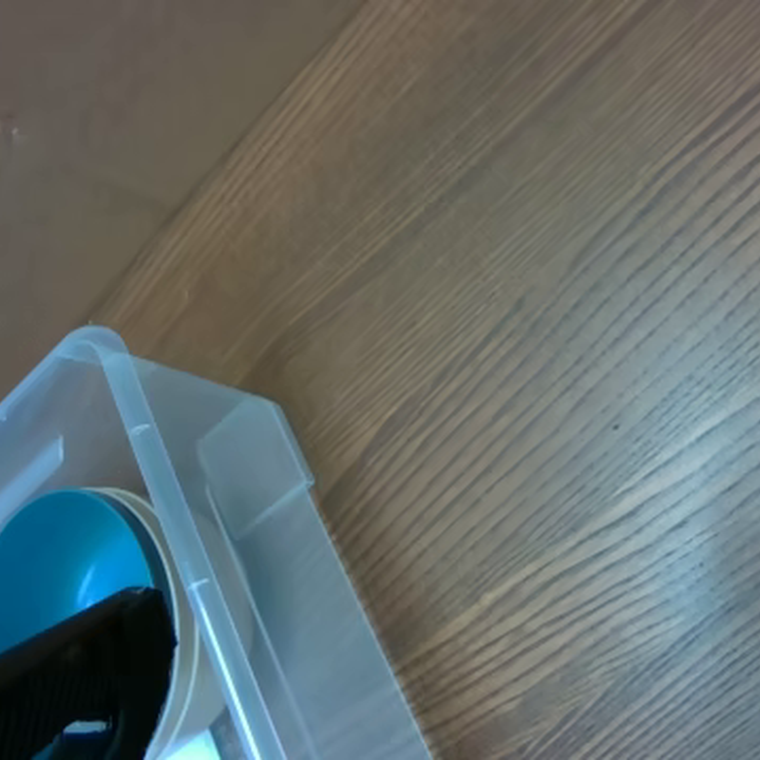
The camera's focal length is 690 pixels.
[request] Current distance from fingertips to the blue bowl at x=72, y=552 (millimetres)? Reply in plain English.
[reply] Around 435 mm, I'd say.
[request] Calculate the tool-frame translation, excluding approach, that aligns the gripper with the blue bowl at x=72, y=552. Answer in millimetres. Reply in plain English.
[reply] Move the gripper 265 mm to the left and 210 mm down.
